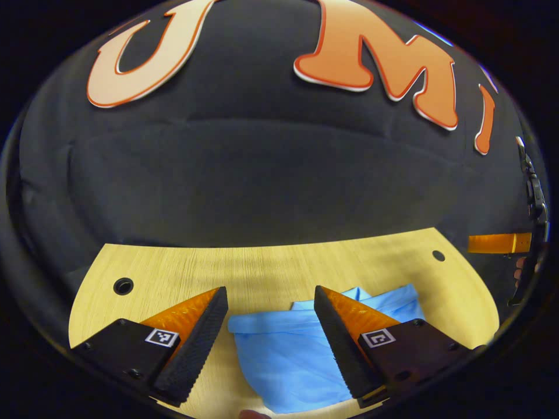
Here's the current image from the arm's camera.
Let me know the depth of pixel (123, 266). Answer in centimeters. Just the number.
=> 29.3
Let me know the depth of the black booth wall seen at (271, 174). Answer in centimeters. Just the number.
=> 29.2
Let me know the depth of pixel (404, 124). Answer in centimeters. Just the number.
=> 24.2
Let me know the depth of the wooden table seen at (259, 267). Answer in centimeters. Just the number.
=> 36.2
